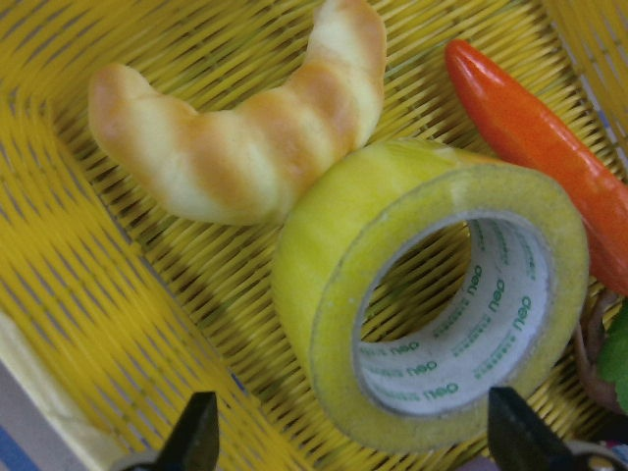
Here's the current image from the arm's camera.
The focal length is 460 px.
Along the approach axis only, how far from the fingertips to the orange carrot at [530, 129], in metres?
Around 0.051 metres to go.
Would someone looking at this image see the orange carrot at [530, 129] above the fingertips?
Yes.
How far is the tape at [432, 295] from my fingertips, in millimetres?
Estimated at 82 millimetres.
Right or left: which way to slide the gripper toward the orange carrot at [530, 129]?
Should be right.
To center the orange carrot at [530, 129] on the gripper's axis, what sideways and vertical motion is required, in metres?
Shift 0.082 metres to the right and 0.101 metres up.
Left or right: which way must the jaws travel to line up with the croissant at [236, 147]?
I'd say left.
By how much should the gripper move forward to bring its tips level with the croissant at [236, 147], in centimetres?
The croissant at [236, 147] is 1.0 centimetres ahead.
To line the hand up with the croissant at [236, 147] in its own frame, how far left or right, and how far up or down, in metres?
To center the croissant at [236, 147] on the tool axis, the gripper moves 0.040 metres to the left and 0.089 metres up.
